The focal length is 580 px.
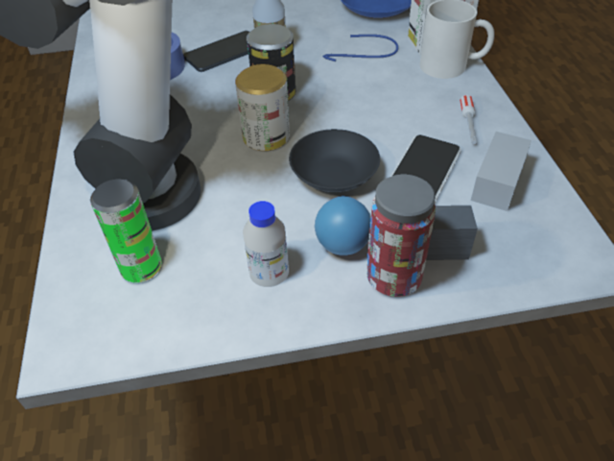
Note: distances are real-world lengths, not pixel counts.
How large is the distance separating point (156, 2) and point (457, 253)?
45.0cm

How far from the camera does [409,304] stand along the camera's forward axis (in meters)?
0.699

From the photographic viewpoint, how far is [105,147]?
0.696m

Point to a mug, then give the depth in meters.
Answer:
(450,38), 0.962 meters

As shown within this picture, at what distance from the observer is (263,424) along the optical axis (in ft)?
5.102

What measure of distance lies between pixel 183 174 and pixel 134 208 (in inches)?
6.89

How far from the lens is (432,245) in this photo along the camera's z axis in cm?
72.3

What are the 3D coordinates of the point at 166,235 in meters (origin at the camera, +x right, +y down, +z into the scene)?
(-0.189, 0.007, 0.785)

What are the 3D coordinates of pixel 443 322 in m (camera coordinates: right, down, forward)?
(0.160, 0.107, 0.682)

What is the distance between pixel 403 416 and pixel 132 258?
42.84 inches

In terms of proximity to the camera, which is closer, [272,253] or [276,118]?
[272,253]

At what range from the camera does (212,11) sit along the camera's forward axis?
3.949 ft

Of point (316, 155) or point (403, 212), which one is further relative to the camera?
point (316, 155)

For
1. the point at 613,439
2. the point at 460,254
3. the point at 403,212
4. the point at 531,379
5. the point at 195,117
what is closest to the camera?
the point at 403,212

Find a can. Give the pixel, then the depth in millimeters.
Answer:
(127, 230), 658 millimeters

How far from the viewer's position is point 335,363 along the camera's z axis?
1.673 metres

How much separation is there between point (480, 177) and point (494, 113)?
0.217 meters

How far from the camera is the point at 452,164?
0.854m

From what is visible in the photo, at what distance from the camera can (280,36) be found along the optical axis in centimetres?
91.5
